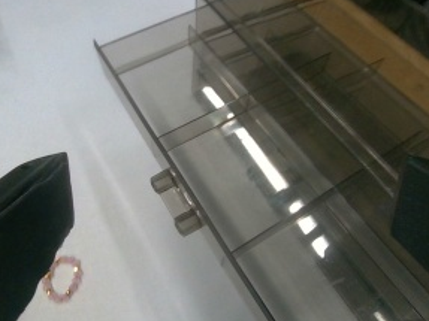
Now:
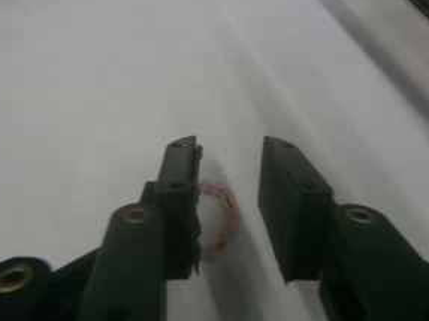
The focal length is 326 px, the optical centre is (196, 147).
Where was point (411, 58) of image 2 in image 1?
[201, 156]
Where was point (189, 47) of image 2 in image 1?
hidden
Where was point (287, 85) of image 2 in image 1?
[121, 185]
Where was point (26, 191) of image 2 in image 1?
out of view
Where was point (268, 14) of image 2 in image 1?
[115, 132]
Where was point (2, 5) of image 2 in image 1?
out of view
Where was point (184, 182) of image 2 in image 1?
on the gripper
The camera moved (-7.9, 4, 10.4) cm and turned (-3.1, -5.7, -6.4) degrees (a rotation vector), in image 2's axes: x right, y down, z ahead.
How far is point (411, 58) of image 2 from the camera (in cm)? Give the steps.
Match in image 1: (201, 156)
Lens distortion: small
Without the rotation = (201, 156) rotated by (3.1, 5.7, 6.4) degrees = (233, 141)
Disparity in x = 233 − 411 = -178 px
Pixels from centre = 233 − 196 = 37 px
Depth = (focal length × move right − pixels from centre × move ahead) ÷ disparity = (326 × (-7.9) − 37 × 10.4) ÷ (-178) = (-2575.4 − 384.8) ÷ (-178) = -2960.2 ÷ (-178) = 16.6 cm
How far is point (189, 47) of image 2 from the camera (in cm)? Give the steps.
Match in image 1: hidden, so can't triangulate
Estimated depth ≈ 16.8 cm
